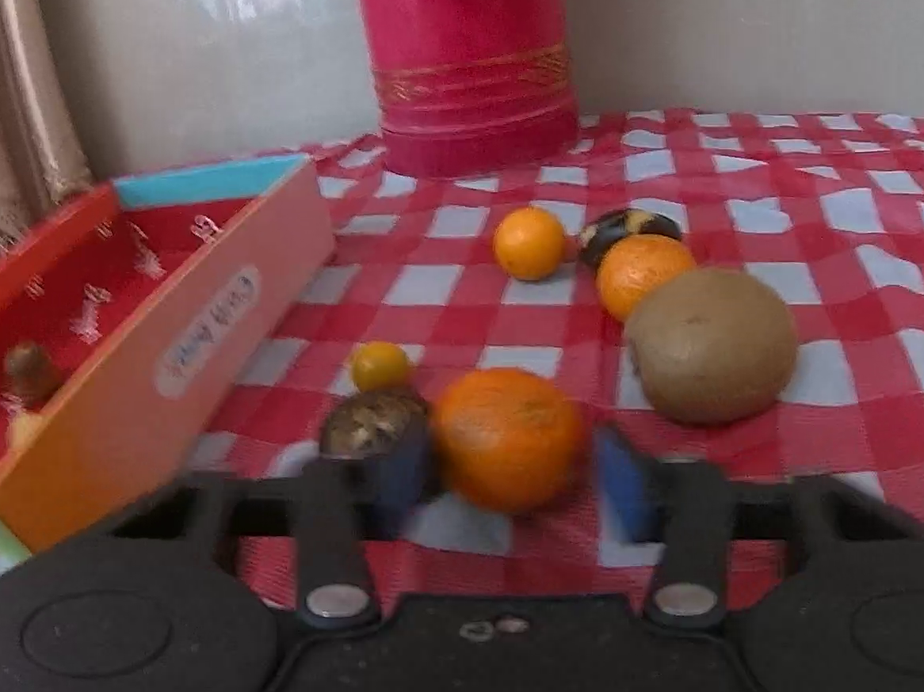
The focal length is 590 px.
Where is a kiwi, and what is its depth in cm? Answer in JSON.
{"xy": [712, 354], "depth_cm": 16.9}
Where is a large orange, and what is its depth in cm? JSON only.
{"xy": [509, 437], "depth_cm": 14.7}
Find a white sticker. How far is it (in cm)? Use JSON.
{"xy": [208, 346], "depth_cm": 21.4}
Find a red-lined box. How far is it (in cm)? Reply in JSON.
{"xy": [157, 342], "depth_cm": 18.3}
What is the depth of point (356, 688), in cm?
4.4
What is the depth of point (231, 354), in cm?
23.0
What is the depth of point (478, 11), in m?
0.34
